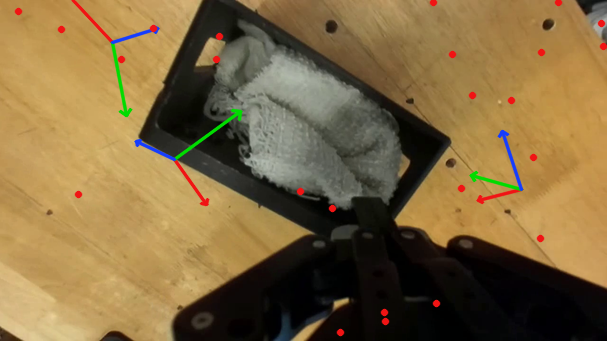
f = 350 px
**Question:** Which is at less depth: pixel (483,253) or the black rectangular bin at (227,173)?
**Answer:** pixel (483,253)

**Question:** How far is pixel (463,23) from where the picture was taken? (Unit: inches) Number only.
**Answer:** 11.0

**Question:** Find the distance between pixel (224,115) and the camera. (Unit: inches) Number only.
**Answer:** 9.0

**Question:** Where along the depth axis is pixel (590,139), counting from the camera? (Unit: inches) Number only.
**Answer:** 12.3

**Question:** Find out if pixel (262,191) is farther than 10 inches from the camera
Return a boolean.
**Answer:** false

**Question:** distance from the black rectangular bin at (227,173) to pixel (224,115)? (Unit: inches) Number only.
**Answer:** 2.7

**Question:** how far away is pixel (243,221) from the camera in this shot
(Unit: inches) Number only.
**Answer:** 13.1

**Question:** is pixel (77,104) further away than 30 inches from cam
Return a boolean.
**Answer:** false

